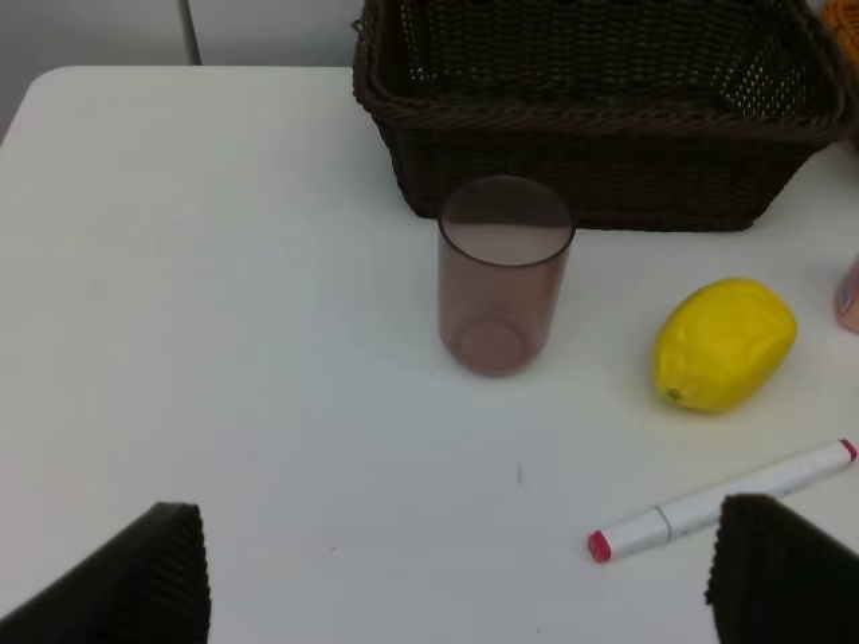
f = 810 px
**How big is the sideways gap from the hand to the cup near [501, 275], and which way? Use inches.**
1.1in to the right.

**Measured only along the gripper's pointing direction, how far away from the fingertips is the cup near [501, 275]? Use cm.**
25.9cm.

